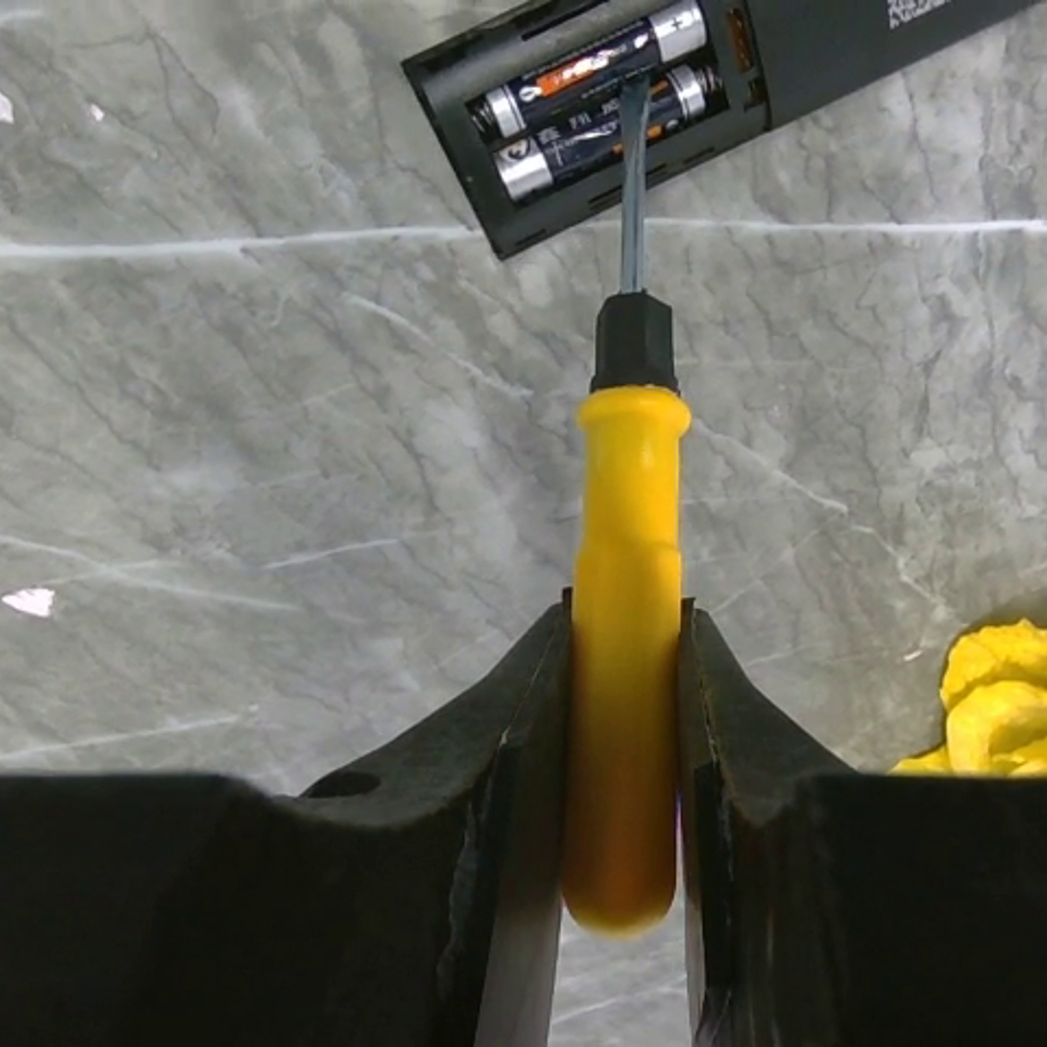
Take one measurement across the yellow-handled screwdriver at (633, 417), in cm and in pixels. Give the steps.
Physical size ≈ 14.2 cm
Edge pixels: (617, 932), (645, 84)
Size in the image = √((645 − 617)² + (932 − 84)²) = 848 px
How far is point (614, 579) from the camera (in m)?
0.124
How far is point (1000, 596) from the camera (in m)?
0.308
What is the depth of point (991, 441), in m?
0.261
